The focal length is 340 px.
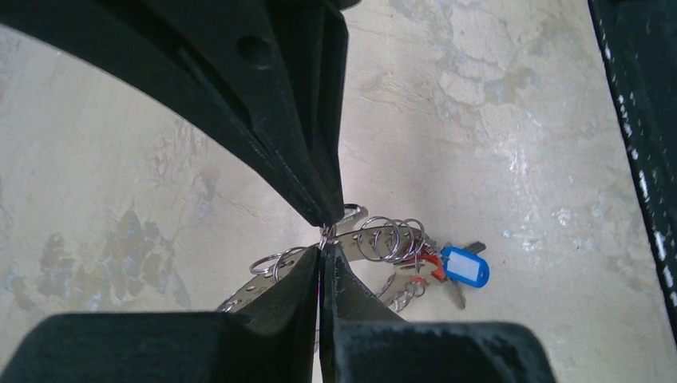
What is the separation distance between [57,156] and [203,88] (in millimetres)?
385

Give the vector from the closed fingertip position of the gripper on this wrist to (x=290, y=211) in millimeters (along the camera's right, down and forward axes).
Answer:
(-38, -9, 152)

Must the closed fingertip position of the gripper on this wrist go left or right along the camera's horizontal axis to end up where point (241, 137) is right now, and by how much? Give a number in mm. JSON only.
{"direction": "left", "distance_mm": 23}

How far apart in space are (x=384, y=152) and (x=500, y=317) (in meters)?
0.16

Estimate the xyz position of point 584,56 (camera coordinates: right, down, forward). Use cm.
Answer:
(20.4, -11.7, 28.7)

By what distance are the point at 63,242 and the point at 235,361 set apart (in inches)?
15.69

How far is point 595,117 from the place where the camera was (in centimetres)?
27.4

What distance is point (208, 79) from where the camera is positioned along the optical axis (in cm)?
8.8

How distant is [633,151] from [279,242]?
290 mm

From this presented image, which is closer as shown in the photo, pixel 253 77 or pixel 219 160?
pixel 253 77

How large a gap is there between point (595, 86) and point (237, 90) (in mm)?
310

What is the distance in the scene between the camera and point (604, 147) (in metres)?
0.27

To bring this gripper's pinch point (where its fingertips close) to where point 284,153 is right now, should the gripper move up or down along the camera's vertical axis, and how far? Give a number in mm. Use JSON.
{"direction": "up", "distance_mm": 37}

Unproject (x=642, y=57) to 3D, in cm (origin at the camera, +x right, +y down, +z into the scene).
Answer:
(24.2, -11.1, 27.5)

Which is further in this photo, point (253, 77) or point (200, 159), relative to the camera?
point (200, 159)

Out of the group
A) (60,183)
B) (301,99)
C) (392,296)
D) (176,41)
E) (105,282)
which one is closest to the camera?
(176,41)

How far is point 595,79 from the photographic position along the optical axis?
28.1cm

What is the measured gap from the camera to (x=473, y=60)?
30.4cm

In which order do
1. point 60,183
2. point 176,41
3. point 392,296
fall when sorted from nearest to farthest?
point 176,41
point 392,296
point 60,183

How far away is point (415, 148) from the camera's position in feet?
0.96

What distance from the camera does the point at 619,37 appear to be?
283 millimetres

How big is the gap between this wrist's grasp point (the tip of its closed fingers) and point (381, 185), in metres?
0.15

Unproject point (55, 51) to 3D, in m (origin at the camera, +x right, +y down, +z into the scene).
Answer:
(-0.342, -0.169, 0.402)

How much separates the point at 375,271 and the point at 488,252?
8.9cm

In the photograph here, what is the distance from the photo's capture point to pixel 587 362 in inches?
9.26

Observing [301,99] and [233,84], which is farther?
[301,99]

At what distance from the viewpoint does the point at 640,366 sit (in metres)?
0.23
